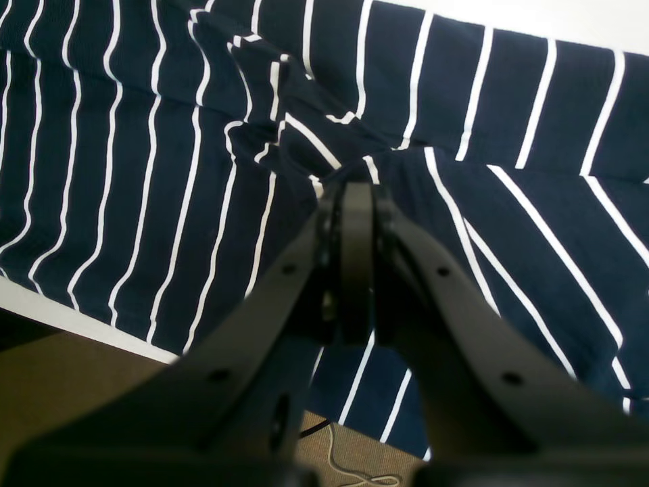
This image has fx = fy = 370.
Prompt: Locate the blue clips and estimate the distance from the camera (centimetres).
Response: not in this picture

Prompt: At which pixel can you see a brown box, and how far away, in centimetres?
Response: brown box not found

Prompt: quick check: the point at [245, 133] or the point at [359, 75] closer to cam?
Response: the point at [359, 75]

